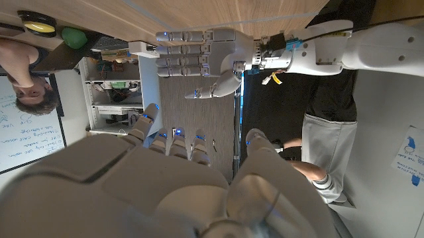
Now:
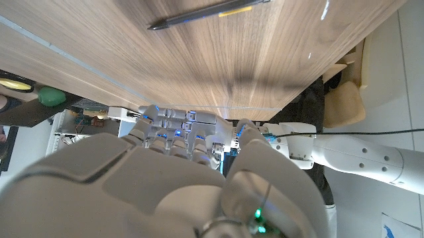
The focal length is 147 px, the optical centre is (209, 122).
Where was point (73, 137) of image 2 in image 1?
[102, 83]
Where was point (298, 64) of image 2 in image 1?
out of view
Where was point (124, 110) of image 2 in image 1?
[143, 44]
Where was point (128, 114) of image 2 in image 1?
[147, 48]
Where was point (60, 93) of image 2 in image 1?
[81, 33]
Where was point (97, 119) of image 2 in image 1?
[116, 63]
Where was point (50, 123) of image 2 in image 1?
[78, 73]
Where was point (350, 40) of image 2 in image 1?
out of view
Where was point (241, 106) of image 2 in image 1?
[268, 16]
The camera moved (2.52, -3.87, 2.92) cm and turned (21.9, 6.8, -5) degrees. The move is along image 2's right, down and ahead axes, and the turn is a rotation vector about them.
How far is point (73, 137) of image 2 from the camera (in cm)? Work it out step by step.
Match in image 1: (102, 83)
Lens distortion: small
Without the rotation = (102, 83) rotated by (-21.9, -6.8, 5) degrees = (80, 129)
Disparity in y = 129 - 137 = -8 px, too small to triangulate
Estimated depth: about 158.2 cm
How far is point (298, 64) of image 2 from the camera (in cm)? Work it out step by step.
Match in image 1: out of view, so can't triangulate
Estimated depth: about 23.5 cm
